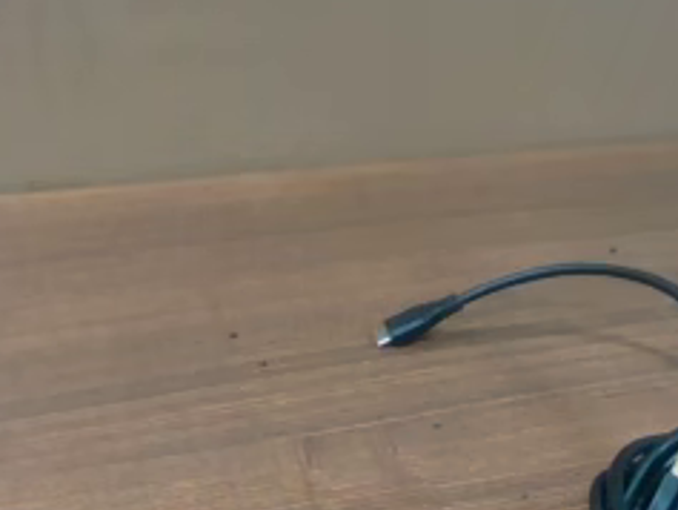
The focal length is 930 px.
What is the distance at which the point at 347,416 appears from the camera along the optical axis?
15.86 inches

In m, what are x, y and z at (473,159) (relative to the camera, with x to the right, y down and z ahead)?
(0.095, -0.068, 0.660)

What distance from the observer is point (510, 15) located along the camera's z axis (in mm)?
630

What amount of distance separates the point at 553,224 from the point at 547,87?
0.448 feet

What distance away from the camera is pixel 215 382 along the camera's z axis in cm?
42.5

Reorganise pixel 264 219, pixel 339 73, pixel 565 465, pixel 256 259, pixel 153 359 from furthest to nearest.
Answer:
pixel 339 73 → pixel 264 219 → pixel 256 259 → pixel 153 359 → pixel 565 465

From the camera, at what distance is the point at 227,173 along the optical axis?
635mm

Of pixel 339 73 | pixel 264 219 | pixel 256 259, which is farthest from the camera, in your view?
pixel 339 73

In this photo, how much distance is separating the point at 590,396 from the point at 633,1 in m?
0.342

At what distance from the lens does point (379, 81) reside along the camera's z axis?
63.1 cm

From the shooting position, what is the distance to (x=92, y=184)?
0.614 meters

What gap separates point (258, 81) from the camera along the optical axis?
612mm

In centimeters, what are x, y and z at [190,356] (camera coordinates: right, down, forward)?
(-7.1, 4.8, 44.1)

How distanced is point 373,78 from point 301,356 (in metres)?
0.254

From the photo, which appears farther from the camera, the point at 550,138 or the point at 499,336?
the point at 550,138

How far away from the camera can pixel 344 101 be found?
632 millimetres

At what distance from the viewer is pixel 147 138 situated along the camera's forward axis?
613 millimetres

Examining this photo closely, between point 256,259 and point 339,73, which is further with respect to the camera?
point 339,73

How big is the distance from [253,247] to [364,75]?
0.526 feet

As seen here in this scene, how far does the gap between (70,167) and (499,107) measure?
0.979 feet

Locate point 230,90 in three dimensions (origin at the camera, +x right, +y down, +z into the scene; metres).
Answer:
(-0.071, -0.108, 0.610)

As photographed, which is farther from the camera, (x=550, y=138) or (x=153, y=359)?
(x=550, y=138)

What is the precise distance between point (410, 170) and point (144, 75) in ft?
0.616
